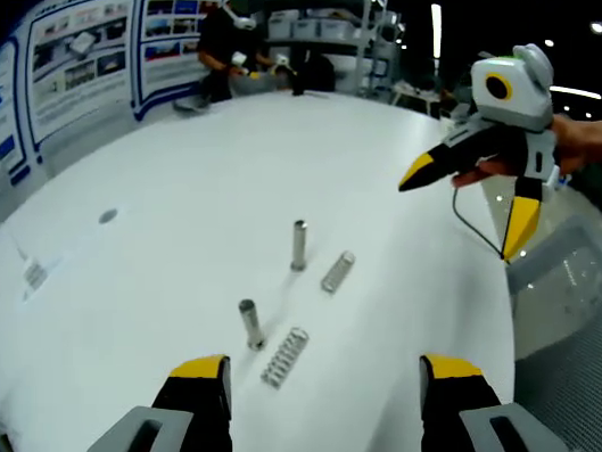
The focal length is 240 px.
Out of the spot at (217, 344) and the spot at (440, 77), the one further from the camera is the spot at (440, 77).
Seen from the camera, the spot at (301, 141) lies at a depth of 57.4 centimeters.
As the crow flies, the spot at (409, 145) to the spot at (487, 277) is 52.3 centimeters.
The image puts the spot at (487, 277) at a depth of 24.7 centimeters.
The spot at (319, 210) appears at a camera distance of 34.1 centimeters.
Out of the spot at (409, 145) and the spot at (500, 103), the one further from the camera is the spot at (409, 145).
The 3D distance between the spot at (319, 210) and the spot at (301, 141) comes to 29.9 centimeters.
